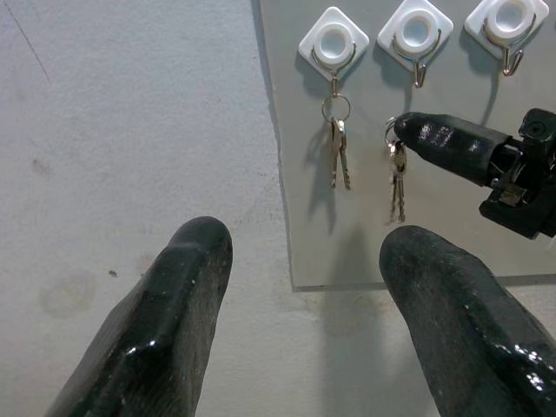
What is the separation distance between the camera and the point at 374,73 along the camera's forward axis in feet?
0.845

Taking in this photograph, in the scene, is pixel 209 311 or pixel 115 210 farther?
pixel 115 210

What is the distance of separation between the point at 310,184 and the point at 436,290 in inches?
8.60

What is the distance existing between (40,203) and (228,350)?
0.735 ft

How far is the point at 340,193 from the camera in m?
0.287

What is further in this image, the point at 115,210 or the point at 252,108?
the point at 115,210

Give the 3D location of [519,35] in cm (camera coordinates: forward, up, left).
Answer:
(23.7, 11.7, -16.1)

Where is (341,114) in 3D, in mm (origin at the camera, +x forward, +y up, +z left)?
(269, 71, -46)

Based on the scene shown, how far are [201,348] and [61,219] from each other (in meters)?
0.312

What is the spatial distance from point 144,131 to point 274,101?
4.42 inches

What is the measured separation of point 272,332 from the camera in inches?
13.21

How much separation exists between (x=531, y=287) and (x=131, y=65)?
37.5cm

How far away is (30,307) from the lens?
35.6cm

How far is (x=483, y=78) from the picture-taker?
0.251 metres

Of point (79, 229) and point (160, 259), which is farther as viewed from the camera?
point (79, 229)

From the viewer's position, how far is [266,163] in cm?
29.0

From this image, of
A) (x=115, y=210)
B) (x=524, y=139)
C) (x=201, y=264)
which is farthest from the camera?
(x=115, y=210)

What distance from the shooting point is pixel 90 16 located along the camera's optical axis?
271 mm

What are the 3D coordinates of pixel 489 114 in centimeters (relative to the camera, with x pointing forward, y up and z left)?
(25.6, 6.8, -15.2)

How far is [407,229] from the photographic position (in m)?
0.094

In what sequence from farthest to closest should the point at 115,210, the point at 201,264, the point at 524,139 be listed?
the point at 115,210, the point at 524,139, the point at 201,264

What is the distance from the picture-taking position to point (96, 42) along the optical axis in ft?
0.905

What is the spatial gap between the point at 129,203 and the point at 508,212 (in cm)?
28.4
